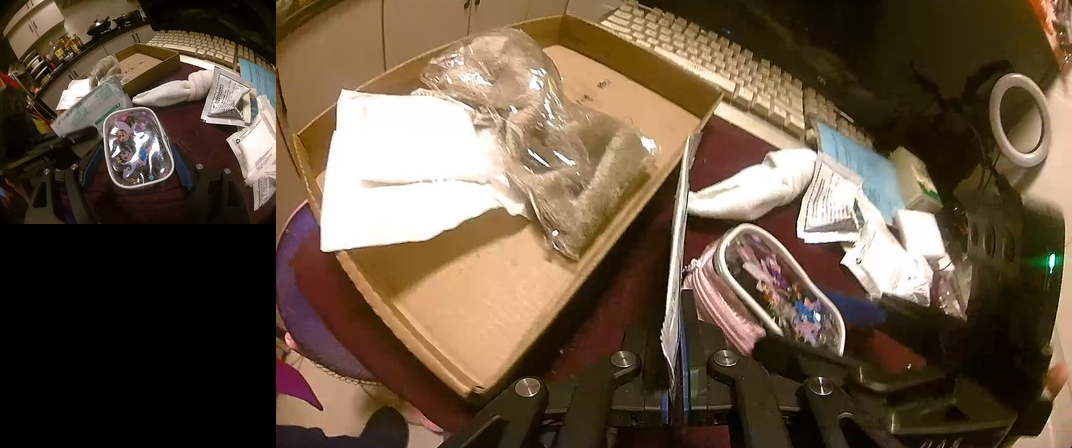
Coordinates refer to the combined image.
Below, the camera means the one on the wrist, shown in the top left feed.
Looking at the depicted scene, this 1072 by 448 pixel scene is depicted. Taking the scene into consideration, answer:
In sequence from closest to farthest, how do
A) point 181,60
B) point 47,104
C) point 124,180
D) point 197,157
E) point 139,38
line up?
point 124,180 < point 197,157 < point 181,60 < point 47,104 < point 139,38

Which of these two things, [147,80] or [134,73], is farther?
[134,73]

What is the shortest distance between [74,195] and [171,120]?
14.4 centimetres

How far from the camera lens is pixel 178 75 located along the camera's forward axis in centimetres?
20.0

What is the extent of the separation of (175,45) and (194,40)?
0.064m

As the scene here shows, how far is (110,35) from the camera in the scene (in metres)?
0.759

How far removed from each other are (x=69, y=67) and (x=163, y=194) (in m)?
1.004

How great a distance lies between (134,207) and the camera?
0.090 meters

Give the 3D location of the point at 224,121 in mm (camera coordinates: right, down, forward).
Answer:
(113, 7, 103)

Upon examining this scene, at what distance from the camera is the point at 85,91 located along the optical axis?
211 millimetres

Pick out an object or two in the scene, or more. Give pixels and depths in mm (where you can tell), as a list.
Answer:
- cartoon pouch [138,148]: 100 mm
- white sachets [255,138]

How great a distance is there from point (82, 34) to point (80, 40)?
21.8 cm

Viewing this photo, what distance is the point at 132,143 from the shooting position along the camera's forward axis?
10.2cm

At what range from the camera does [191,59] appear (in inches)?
8.22

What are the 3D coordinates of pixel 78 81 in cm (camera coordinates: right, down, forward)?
(-15.8, -9.3, 24.2)

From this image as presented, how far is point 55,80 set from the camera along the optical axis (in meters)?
0.682

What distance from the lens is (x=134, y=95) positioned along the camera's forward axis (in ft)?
0.643

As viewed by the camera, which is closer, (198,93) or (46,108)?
(198,93)
